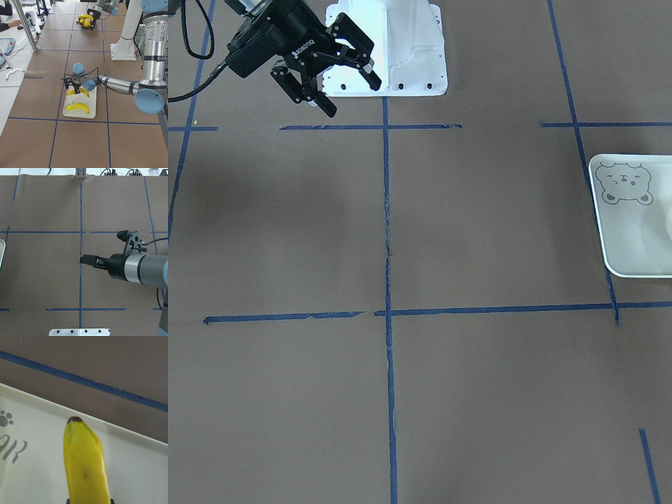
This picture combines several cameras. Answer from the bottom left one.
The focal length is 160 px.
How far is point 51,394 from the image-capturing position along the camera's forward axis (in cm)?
20.9

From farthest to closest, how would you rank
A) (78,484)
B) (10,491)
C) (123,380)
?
(123,380) > (10,491) > (78,484)

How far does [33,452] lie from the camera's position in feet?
0.648

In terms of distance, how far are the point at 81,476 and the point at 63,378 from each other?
130mm

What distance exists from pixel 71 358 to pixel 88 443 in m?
0.129

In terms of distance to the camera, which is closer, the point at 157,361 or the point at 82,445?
the point at 82,445

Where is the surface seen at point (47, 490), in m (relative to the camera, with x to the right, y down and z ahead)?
(-0.044, 0.084, 0.194)

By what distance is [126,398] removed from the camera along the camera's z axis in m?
0.218

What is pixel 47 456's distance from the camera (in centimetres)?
19.9

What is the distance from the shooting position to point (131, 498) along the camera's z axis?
20.3 cm

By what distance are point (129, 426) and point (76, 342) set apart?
0.132 m

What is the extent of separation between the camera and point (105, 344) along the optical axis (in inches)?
8.80

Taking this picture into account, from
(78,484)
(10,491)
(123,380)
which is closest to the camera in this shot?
(78,484)

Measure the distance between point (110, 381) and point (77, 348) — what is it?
0.203ft

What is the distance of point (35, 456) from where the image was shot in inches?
7.77

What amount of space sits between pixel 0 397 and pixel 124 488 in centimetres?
19.0

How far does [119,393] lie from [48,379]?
0.095 m

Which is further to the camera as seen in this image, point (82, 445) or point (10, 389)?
point (10, 389)

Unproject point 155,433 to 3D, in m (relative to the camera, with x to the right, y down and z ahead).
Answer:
(0.093, 0.018, 0.217)

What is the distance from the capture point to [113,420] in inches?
8.39

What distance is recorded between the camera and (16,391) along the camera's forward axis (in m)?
0.199

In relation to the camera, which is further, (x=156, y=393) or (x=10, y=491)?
(x=156, y=393)

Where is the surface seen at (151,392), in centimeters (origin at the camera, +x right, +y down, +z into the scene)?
(9.1, -3.7, 22.2)
